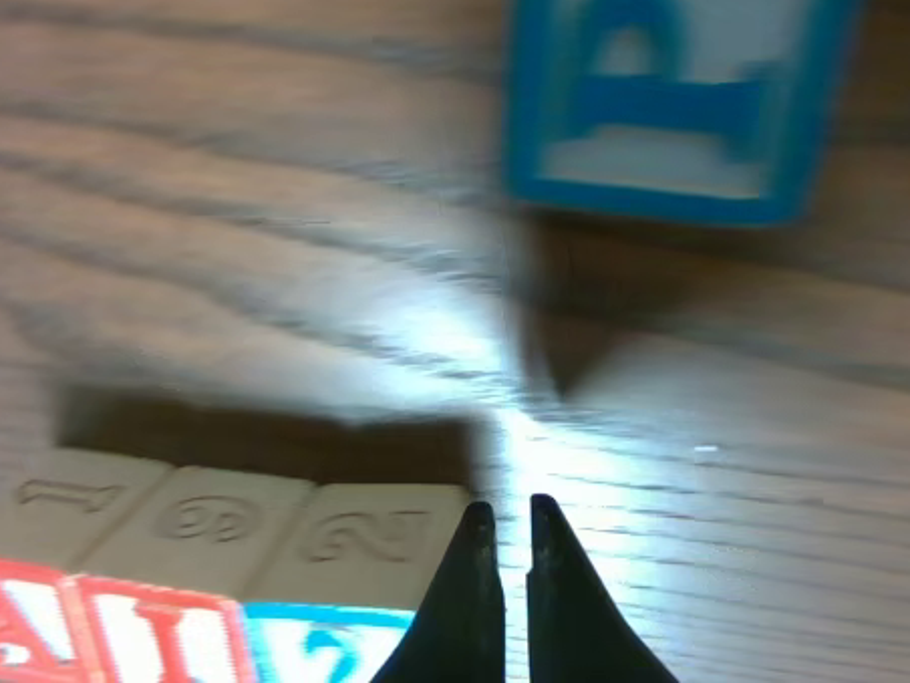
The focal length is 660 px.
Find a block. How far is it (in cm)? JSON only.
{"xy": [683, 49], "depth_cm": 5.8}
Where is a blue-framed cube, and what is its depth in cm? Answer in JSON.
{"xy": [321, 643], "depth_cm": 9.8}
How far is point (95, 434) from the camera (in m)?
0.128
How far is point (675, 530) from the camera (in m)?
0.113
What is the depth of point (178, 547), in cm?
10.6
